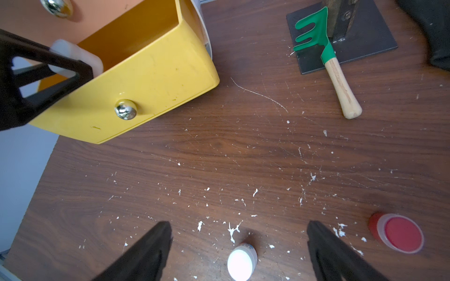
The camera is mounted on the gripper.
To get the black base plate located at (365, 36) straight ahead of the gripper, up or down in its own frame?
Move up.

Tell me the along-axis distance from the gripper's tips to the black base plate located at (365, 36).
About 256 mm, forward only.

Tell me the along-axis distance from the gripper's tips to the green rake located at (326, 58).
About 215 mm, forward only.

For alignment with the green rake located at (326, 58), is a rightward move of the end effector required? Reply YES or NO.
YES.

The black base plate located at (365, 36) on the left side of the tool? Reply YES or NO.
NO.

